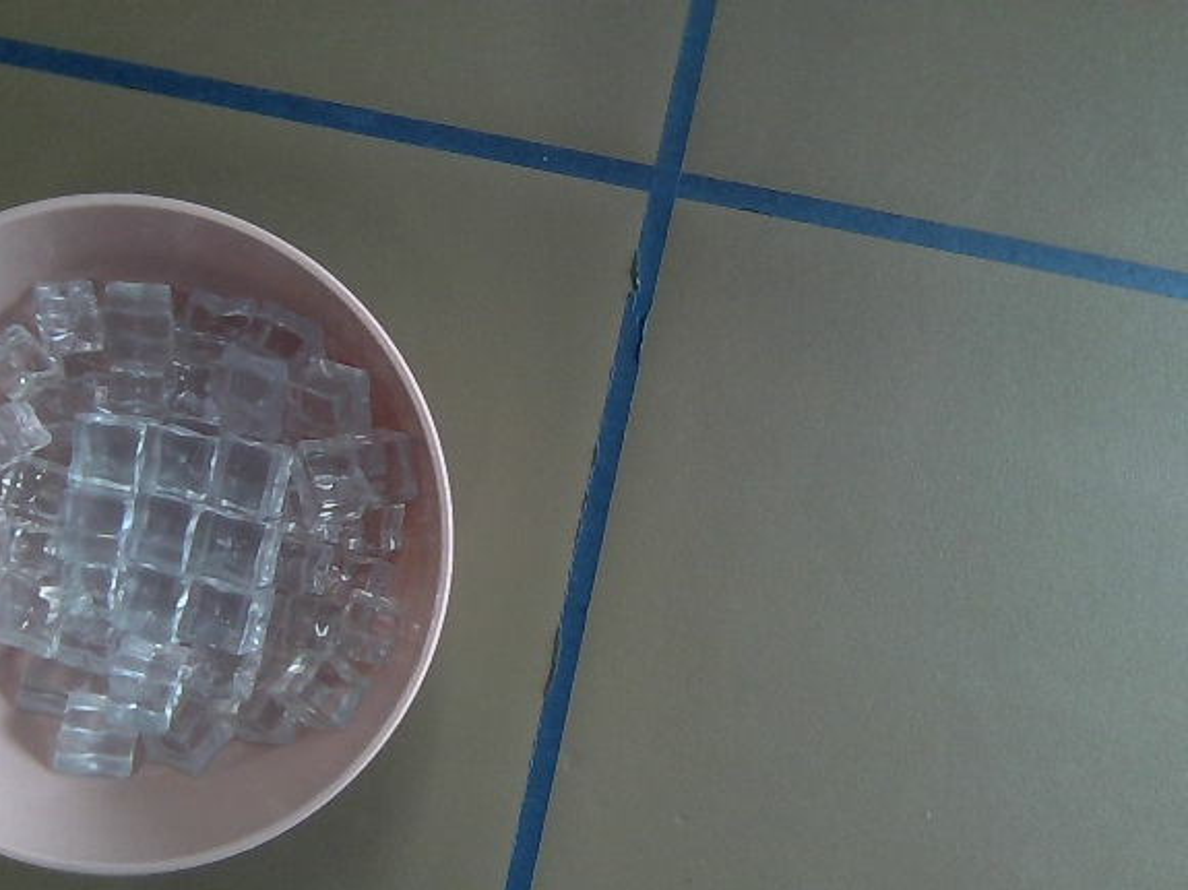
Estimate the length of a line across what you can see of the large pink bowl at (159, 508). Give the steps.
True size ≈ 20.1 cm
Edges: (159, 199), (159, 870)
Size in pixels = 870 − 199 = 671 px
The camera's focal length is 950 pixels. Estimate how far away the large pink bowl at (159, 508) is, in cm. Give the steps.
Distance = focal length × true size / size in pixels = 950 × 20.1 / 671 = 28.5 cm
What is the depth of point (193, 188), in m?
0.375
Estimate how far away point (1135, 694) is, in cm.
37.3
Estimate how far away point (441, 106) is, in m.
0.373
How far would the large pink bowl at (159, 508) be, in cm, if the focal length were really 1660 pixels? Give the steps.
Distance = focal length × true size / size in pixels = 1660 × 20.1 / 671 = 49.7 cm
